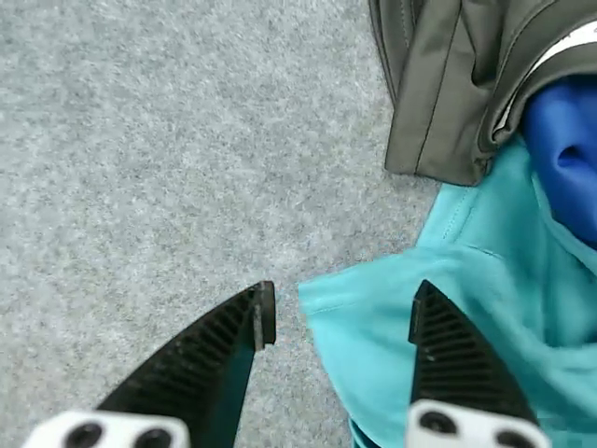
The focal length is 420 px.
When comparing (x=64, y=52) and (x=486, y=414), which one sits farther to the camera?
(x=64, y=52)

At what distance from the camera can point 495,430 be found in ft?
0.238

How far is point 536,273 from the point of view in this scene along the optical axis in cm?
21.1

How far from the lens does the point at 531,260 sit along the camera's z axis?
0.695ft

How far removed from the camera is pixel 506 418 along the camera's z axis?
7.6 cm

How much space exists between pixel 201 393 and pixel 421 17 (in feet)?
0.646

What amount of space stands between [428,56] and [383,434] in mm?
185

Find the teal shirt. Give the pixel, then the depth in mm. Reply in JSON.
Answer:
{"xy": [392, 309], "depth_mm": 212}

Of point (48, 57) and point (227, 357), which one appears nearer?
point (227, 357)

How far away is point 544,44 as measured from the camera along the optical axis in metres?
0.169

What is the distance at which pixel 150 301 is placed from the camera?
0.219 meters

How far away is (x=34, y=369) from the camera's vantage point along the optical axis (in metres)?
0.218

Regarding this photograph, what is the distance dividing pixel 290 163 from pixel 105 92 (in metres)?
0.101

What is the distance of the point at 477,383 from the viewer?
0.086 m

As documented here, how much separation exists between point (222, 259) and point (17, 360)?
117 mm

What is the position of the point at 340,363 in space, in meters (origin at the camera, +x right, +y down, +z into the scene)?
(0.027, 0.073, 0.215)

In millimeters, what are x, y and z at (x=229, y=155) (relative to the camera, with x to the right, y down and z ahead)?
(-31, -33, 219)
